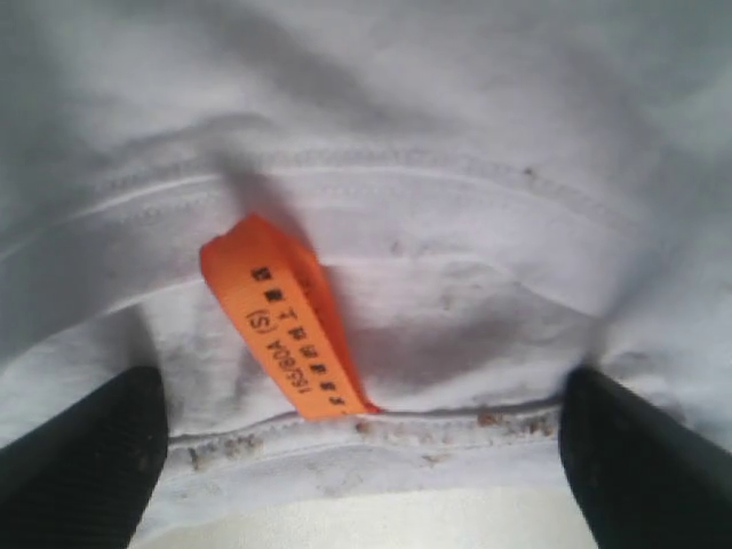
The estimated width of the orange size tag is 18 millimeters.
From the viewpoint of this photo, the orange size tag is 97 millimeters away.
